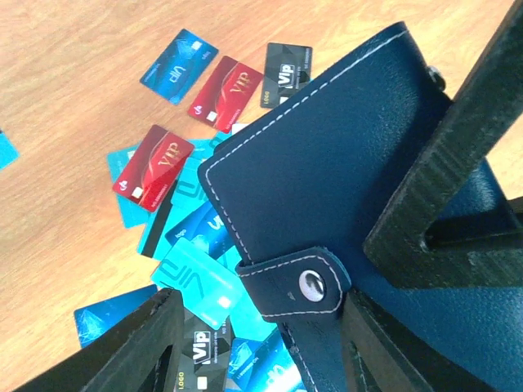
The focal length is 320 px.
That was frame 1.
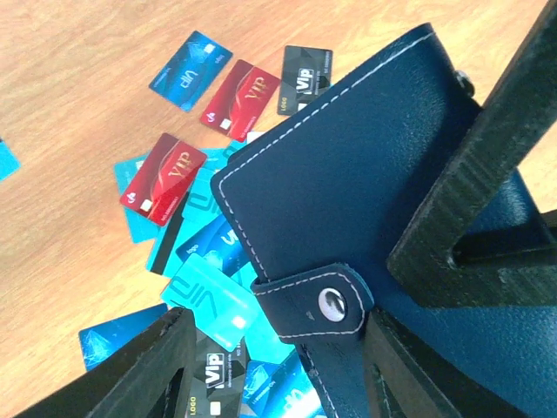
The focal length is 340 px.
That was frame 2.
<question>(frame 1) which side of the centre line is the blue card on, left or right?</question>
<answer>Left.</answer>
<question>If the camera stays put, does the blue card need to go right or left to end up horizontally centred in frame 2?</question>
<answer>Right.</answer>
